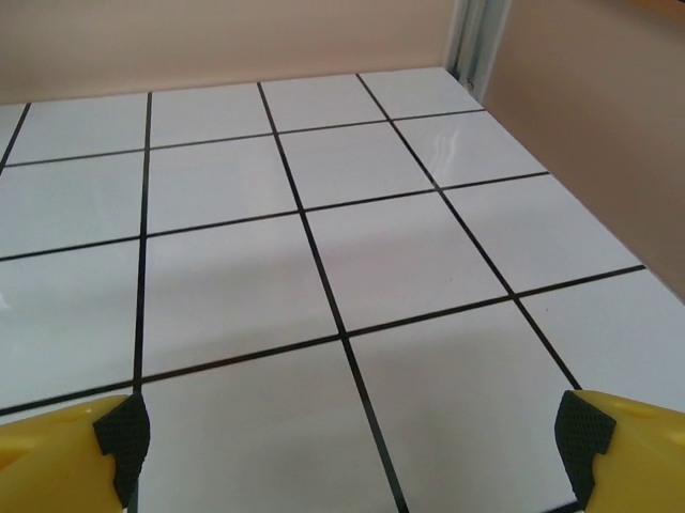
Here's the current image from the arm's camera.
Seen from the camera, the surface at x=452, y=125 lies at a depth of 36.4cm.
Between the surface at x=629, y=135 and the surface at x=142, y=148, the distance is 36.5cm.
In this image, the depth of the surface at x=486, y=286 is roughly 24.1cm.
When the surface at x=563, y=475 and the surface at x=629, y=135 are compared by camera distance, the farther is the surface at x=629, y=135.
